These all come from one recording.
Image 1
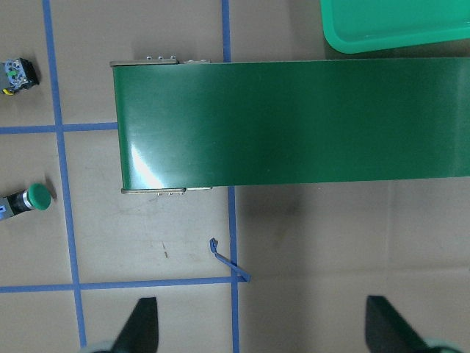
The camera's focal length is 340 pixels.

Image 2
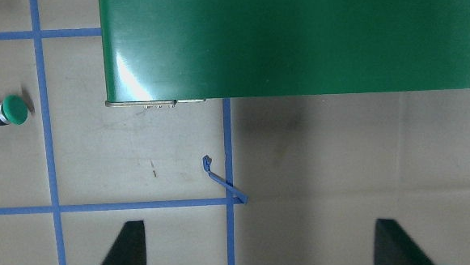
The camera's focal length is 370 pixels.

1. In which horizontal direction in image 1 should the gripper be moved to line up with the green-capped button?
left
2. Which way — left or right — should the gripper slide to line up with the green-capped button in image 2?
left
